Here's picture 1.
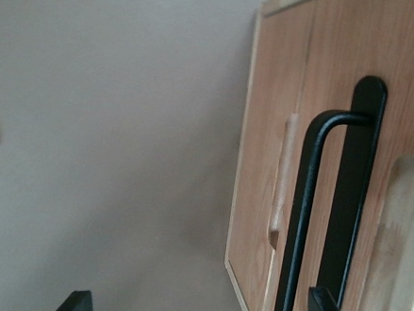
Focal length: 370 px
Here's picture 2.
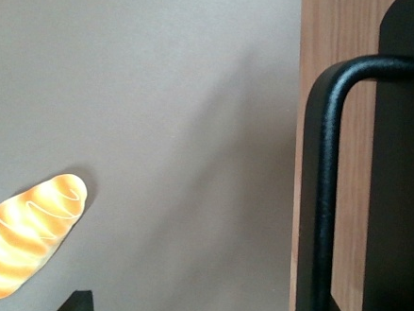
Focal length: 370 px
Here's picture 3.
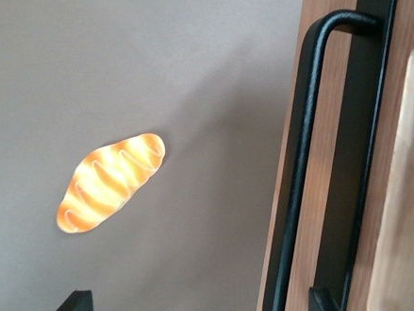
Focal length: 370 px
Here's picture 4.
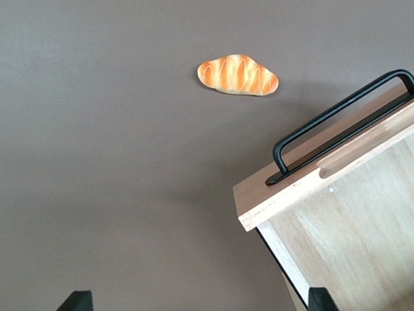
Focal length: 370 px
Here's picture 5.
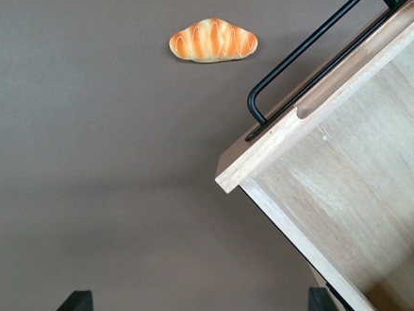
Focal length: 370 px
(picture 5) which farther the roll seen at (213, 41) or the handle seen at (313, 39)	roll
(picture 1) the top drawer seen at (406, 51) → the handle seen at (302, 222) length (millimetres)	106
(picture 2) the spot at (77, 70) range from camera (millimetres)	342
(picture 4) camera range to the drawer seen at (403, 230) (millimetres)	438
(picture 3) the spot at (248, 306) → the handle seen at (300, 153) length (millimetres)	344
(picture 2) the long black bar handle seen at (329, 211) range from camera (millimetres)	105
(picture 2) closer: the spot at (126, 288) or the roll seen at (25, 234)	roll seen at (25, 234)
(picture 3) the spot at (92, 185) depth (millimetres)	369
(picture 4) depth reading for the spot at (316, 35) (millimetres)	612
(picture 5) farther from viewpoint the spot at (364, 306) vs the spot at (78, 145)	spot at (78, 145)
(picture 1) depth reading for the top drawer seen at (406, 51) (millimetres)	175
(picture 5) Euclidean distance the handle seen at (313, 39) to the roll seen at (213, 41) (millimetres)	251
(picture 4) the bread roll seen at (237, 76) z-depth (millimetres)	588
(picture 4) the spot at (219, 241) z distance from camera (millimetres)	656
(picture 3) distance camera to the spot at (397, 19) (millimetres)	154
